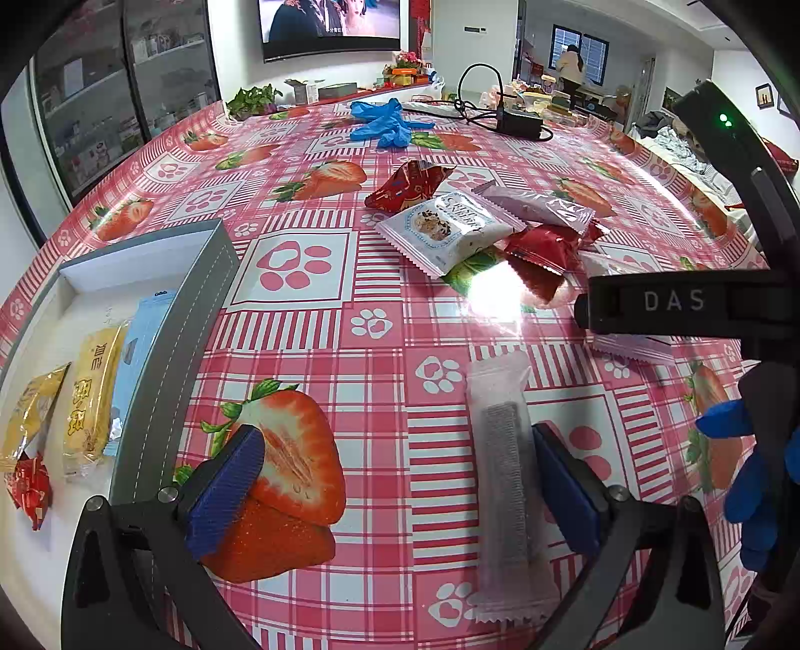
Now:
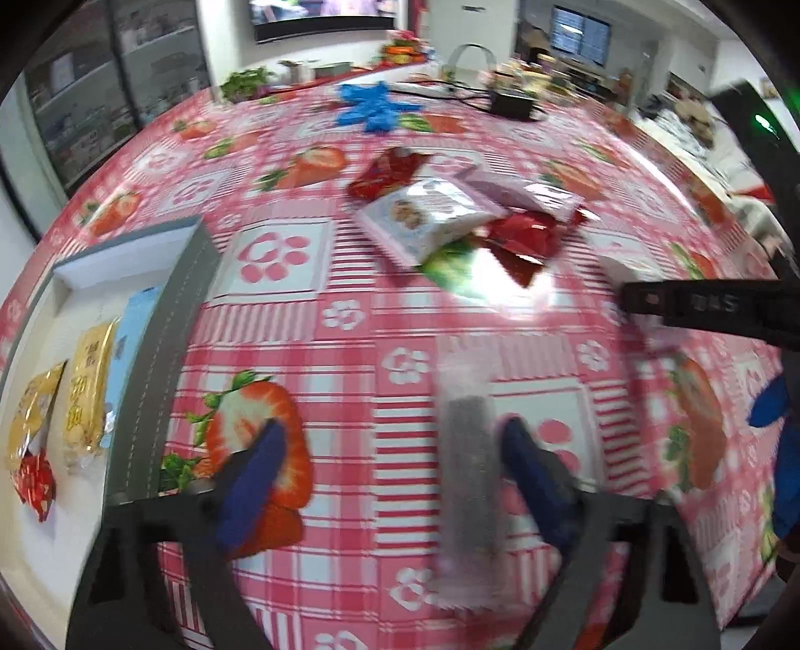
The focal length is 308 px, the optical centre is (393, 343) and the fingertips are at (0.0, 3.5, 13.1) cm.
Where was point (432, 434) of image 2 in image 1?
[467, 443]
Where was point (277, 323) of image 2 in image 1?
[301, 331]
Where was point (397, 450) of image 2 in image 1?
[432, 460]
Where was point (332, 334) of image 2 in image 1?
[360, 342]
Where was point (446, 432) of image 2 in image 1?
[482, 440]
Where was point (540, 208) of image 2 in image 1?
[557, 221]
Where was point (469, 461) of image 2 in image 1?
[507, 468]
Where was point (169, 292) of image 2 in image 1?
[185, 295]
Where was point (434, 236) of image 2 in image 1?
[460, 248]
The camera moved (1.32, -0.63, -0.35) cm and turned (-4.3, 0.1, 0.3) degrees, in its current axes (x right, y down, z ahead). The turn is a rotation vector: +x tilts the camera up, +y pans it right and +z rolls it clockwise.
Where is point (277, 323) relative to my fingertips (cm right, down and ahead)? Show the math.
Same point in image 1: (301, 331)
Lens distortion: too large to triangulate
Estimated depth ≈ 14.6 cm
Right of the camera ≈ -5.8 cm
Down from the camera ≈ -1.0 cm
From the fingertips = (right, down, depth) - fingertips = (-5.8, -1.0, 14.6) - (0.0, 3.5, 13.1) = (-5.8, -4.5, 1.5) cm
Is that point where the fingertips would close? no
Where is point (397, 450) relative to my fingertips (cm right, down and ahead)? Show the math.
Same point in image 1: (432, 460)
Lens distortion: small
Corrected for the turn = (432, 460) rotated by (4.3, -0.1, -0.3) degrees = (431, 434)
Parallax in x = 431 - 397 = 34 px
Pixels from centre = 431 - 393 = 38 px
Depth = (focal length · move right - pixels from centre · move ahead) / parallax = (308 · 1.32 - 38 · (-0.35)) / 34 = (406.56 - (-13.3)) / 34 = 419.86 / 34 = 12.3 cm
Right of the camera ≈ 0.2 cm
Down from the camera ≈ 4.5 cm
From the fingertips = (right, down, depth) - fingertips = (0.2, 4.5, 12.3) - (0.0, 3.5, 13.1) = (0.2, 1.0, -0.8) cm
Is that point where the fingertips would close? yes
